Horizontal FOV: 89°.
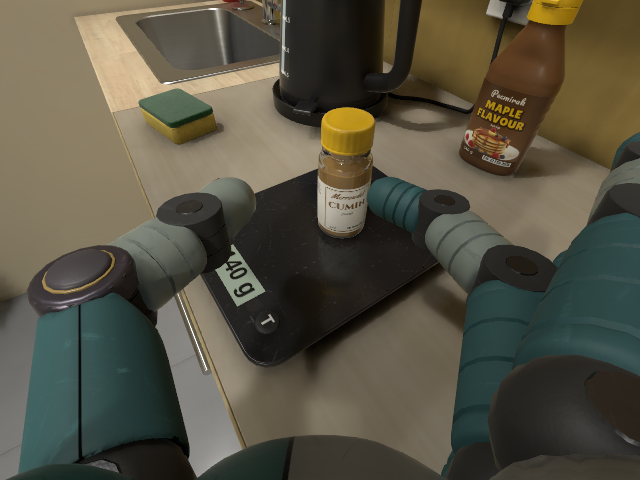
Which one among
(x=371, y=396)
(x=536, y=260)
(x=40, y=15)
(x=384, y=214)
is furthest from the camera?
(x=40, y=15)

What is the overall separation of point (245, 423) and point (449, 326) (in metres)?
0.163

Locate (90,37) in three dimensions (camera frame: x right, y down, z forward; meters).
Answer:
(-0.526, -0.464, 0.747)

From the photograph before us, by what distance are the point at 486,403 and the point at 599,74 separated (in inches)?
18.24

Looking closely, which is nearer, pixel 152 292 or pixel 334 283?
pixel 152 292

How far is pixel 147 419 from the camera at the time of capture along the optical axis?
83mm

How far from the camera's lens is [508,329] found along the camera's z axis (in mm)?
104

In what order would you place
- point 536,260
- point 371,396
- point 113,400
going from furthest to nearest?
1. point 371,396
2. point 536,260
3. point 113,400

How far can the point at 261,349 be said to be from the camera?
0.727 feet

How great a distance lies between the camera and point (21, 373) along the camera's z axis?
1064mm

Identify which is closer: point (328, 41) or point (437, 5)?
point (328, 41)

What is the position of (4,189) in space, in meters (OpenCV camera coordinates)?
(-0.996, -0.159, 1.028)

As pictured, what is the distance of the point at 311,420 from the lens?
0.683 feet

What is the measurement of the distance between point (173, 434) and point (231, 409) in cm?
14.2

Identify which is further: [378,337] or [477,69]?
[477,69]

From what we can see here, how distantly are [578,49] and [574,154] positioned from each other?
12.3 centimetres

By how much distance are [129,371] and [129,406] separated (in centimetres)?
1.1

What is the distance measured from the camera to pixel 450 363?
0.768ft

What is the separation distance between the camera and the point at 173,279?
0.465 ft

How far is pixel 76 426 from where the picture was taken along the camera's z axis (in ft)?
0.253

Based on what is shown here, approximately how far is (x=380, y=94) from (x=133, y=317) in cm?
50.4

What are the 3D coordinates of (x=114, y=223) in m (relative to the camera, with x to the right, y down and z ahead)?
(-0.815, -0.065, 1.292)

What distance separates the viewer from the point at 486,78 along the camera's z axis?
34.6 centimetres
